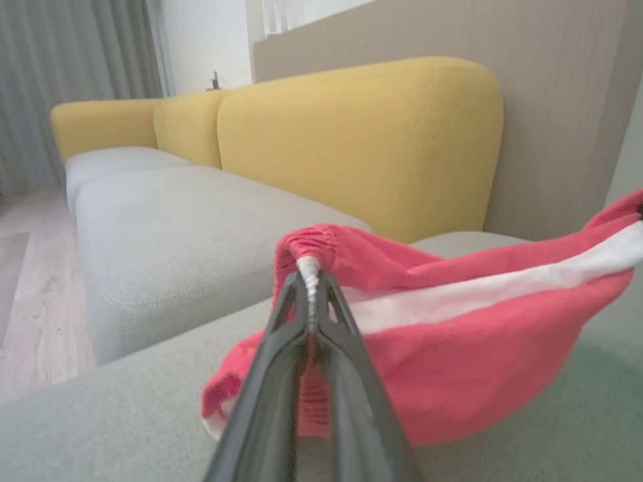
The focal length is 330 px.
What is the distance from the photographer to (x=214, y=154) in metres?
1.531

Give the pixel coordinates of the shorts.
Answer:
(469, 348)

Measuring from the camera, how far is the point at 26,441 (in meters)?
0.211

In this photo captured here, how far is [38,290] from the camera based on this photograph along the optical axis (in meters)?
1.109

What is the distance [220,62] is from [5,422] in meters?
2.129

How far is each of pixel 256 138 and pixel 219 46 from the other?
1.094m

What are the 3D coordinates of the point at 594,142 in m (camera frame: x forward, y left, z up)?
(0.700, -0.577, 0.208)

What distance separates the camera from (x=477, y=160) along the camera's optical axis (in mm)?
755

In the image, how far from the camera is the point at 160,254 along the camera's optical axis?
0.543 metres

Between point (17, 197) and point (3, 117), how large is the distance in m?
0.648

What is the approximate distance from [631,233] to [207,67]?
238.4 cm

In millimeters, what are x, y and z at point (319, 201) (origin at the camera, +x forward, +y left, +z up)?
(944, 5, 113)

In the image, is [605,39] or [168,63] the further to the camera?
[168,63]

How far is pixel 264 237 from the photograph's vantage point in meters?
0.613

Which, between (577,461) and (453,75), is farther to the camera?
(453,75)

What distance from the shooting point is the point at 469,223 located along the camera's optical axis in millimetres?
831

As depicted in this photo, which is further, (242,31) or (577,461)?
(242,31)

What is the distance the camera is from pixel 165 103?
6.925ft

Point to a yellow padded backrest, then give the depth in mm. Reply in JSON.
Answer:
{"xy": [364, 133], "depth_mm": 773}
